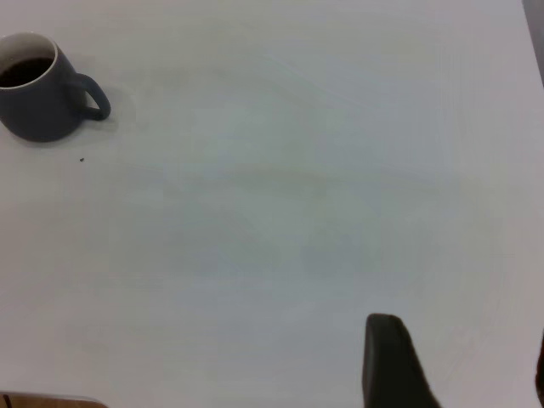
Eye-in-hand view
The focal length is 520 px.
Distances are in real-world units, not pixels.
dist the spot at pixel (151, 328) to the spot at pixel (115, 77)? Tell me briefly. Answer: Roughly 30.9 cm.
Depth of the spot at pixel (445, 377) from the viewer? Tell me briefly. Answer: Roughly 45.0 cm from the viewpoint.
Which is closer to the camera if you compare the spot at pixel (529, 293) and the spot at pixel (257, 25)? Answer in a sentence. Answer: The spot at pixel (529, 293) is closer.
